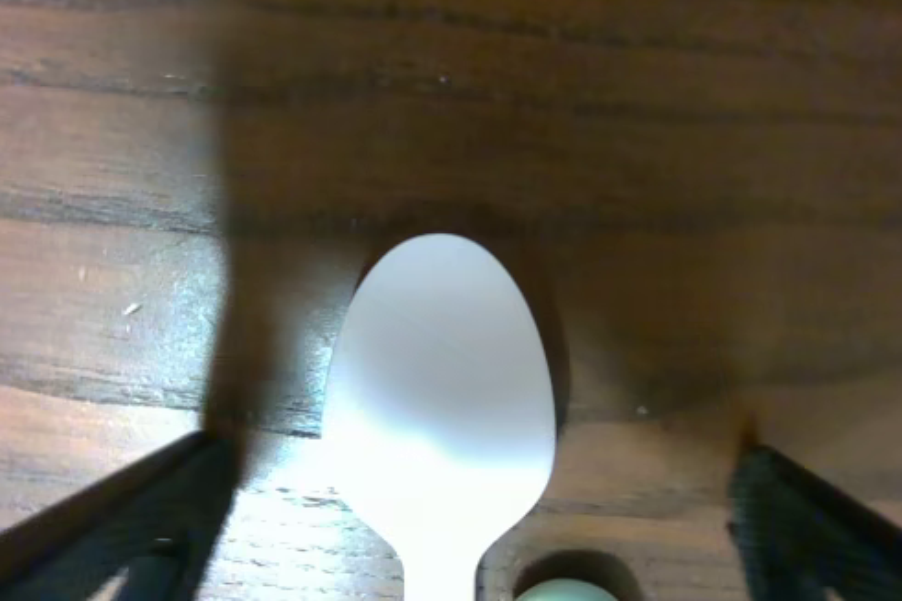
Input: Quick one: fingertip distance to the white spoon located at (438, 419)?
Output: 16mm
